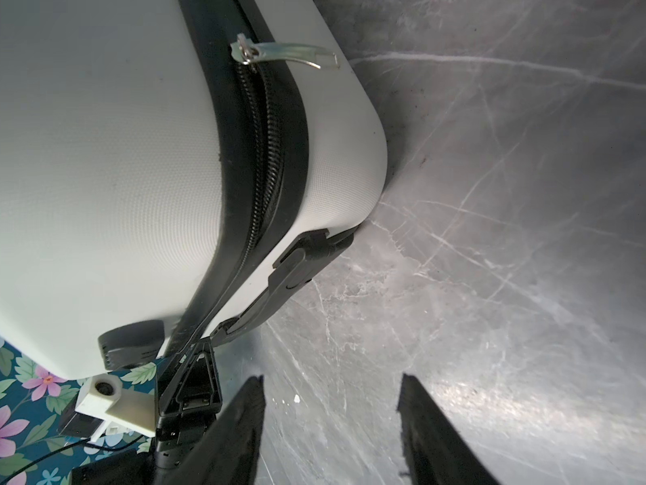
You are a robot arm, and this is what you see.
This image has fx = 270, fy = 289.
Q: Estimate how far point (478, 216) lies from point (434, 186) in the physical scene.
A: It's about 1.3 inches.
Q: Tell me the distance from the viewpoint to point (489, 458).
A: It's roughly 6.4 inches from the lens.
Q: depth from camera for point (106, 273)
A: The camera is 4.2 inches from point (106, 273).
